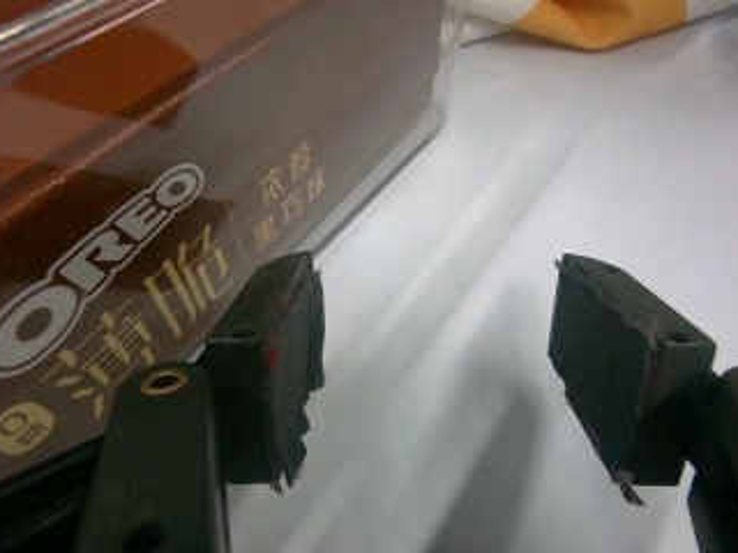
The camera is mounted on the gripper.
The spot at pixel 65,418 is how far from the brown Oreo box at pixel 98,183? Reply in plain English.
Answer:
~1.7 inches
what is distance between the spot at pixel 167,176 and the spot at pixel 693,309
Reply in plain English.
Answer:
Somewhere around 5.0 inches.
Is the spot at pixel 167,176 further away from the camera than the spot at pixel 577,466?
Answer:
No
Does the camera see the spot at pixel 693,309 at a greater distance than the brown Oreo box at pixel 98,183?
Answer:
Yes
